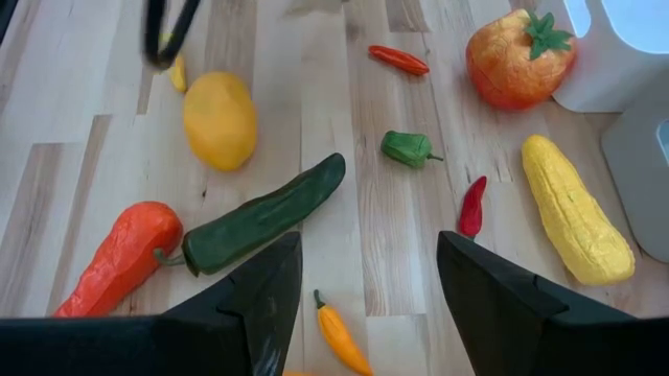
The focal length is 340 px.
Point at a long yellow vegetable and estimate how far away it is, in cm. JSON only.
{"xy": [575, 210], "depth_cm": 23.7}
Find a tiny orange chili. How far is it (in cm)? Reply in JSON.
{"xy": [342, 336], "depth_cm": 22.2}
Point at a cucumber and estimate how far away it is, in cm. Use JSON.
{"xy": [262, 218], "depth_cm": 23.1}
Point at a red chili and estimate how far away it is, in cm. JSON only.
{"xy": [473, 205], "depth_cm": 26.3}
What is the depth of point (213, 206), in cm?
26.3
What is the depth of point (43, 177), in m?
0.266
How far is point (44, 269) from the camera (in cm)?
24.1
